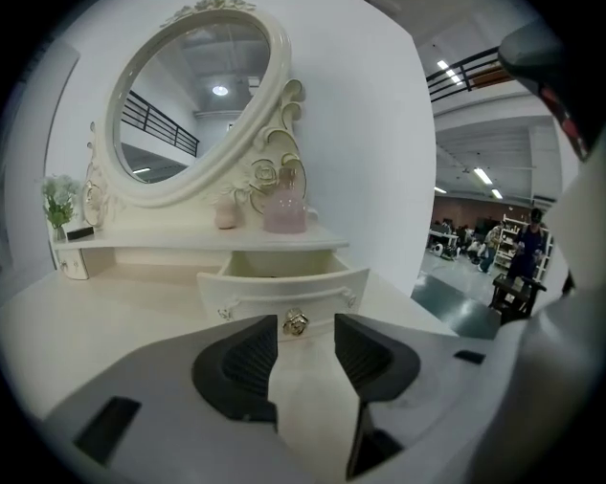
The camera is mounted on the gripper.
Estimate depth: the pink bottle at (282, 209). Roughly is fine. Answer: 22cm
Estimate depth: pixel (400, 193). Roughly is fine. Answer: 42cm
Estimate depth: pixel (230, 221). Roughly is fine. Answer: 23cm
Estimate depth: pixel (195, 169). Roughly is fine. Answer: 22cm
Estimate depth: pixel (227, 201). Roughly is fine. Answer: 23cm
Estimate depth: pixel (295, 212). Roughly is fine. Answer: 22cm
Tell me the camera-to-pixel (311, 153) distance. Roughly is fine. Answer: 33cm
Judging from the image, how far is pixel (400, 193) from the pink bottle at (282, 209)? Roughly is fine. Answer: 43cm
